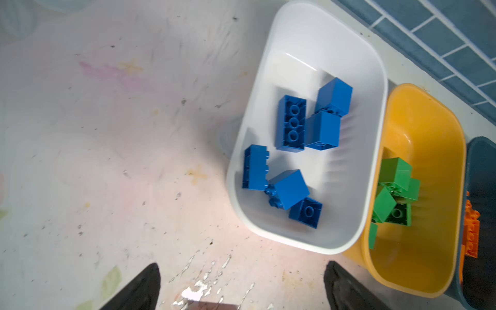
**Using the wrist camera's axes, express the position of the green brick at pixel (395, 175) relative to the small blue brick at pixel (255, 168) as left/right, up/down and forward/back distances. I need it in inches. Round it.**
Right: 8 inches, then down: 0 inches, then forward: 2 inches.

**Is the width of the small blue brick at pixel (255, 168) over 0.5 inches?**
Yes.

